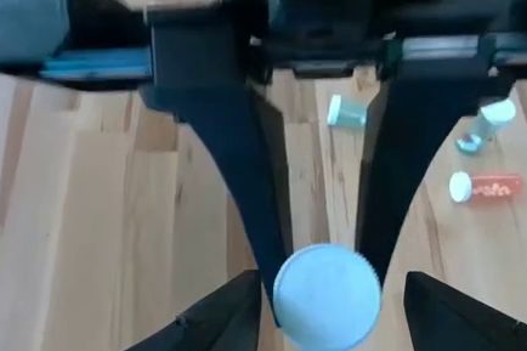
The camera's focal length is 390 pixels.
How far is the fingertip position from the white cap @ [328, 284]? I'd put it at 1.6cm.
